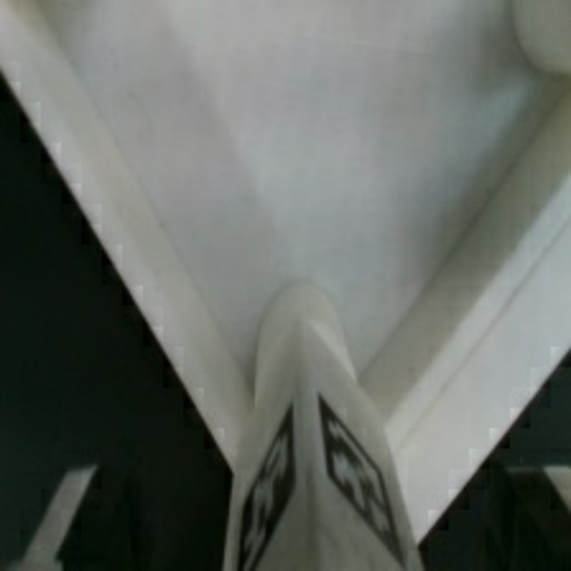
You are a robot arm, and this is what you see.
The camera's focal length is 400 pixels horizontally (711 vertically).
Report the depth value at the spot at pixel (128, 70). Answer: Looks like 5.3 inches.
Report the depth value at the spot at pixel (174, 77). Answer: Looks like 5.3 inches.
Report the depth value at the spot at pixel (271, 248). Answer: Looks like 5.7 inches.
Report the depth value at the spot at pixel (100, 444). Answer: Looks like 6.1 inches.
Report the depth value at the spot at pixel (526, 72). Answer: Looks like 5.6 inches.
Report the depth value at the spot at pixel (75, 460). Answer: Looks like 6.1 inches.
